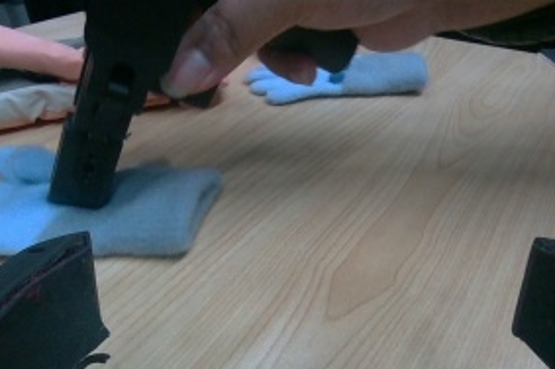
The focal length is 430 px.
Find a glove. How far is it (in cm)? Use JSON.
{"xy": [381, 73], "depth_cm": 31.7}
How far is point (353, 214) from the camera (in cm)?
20.6
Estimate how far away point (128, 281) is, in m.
0.17
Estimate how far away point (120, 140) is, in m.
0.17
